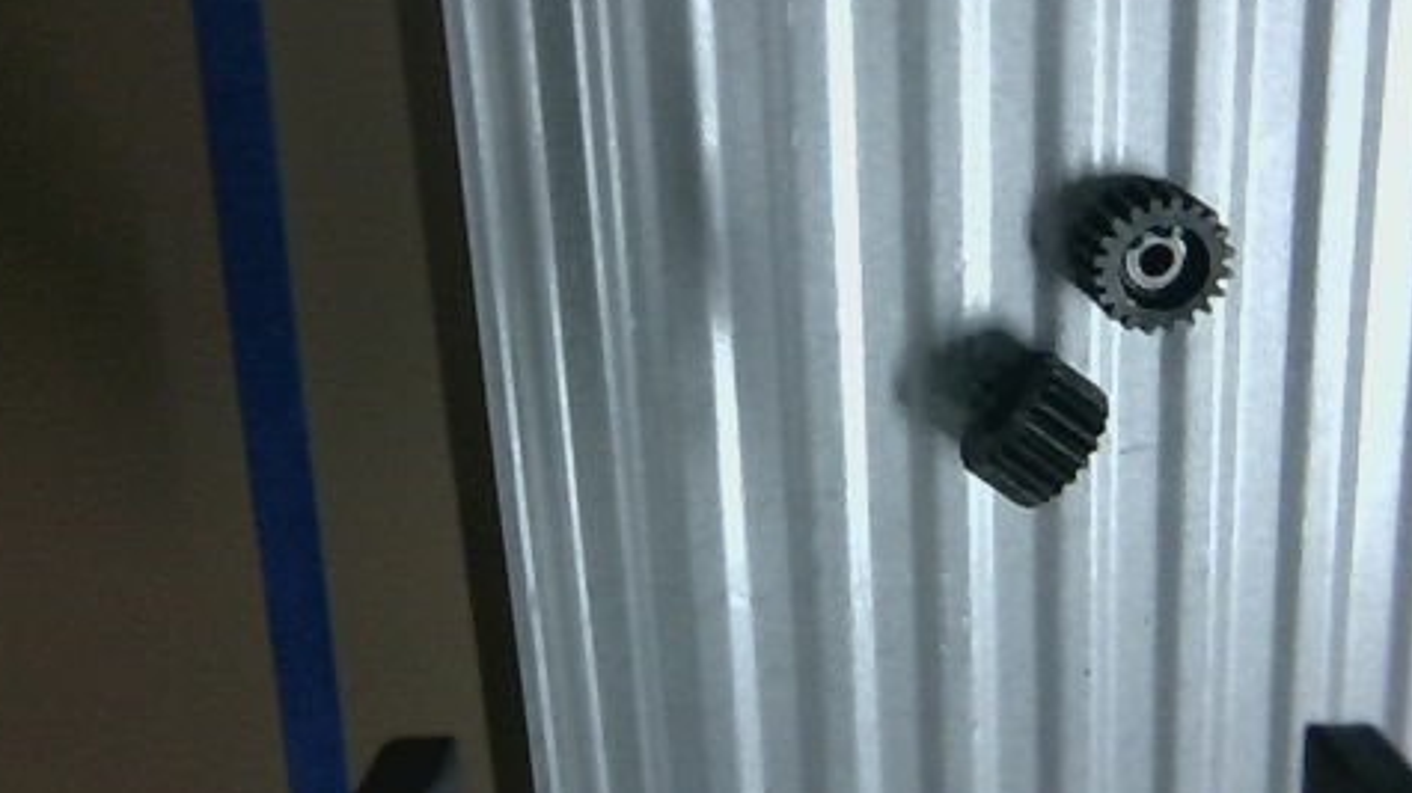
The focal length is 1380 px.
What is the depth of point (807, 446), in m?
0.22
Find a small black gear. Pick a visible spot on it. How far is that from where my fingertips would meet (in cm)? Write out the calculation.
Where the fingertips would meet: pixel (871, 761), depth ≈ 16.0 cm
Small black gear: pixel (1142, 247), depth ≈ 20.7 cm
Ahead = object depth - fingertip depth = 20.7 - 16.0 = 4.7 cm
Right of the fingertips ≈ 4.4 cm
Down from the fingertips ≈ -6.0 cm
Distance = √(ahead² + right² + down²) = √(4.7² + 4.4² + (-6.0)²) = 8.8 cm
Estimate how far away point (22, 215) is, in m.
0.20
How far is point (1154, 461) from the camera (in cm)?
22.4
